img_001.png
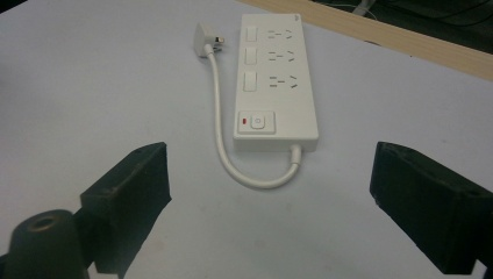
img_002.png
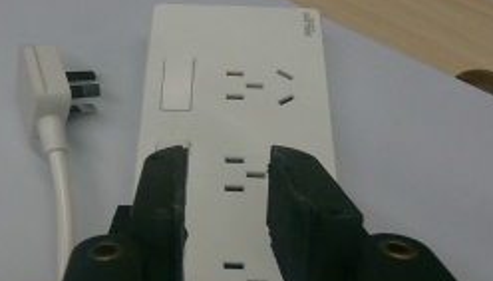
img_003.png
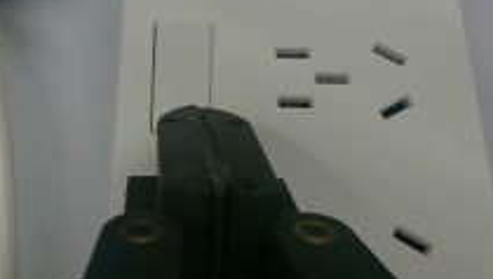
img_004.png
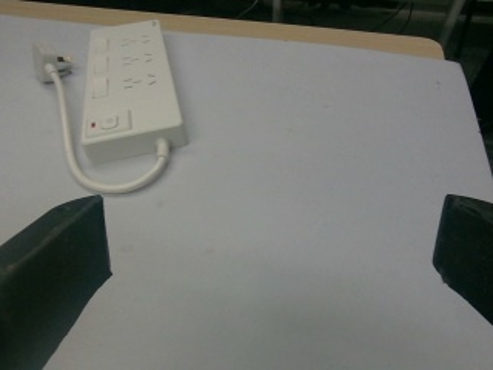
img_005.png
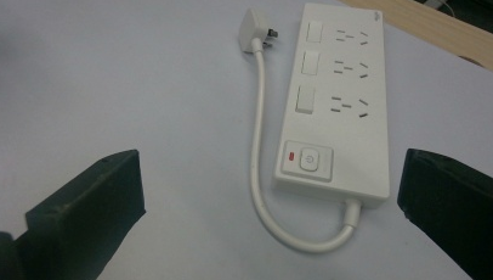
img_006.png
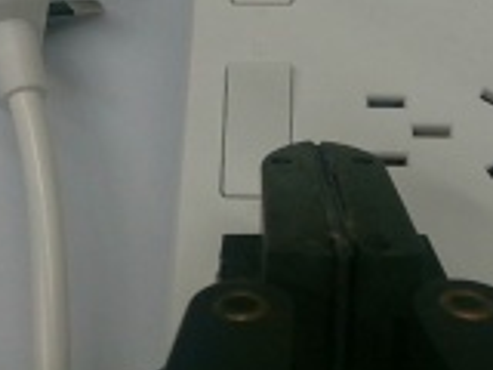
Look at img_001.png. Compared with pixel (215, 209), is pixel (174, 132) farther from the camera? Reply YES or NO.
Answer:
YES
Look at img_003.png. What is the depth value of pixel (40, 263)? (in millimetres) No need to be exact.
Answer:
124 millimetres
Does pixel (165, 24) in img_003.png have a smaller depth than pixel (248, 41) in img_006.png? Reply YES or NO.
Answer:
YES
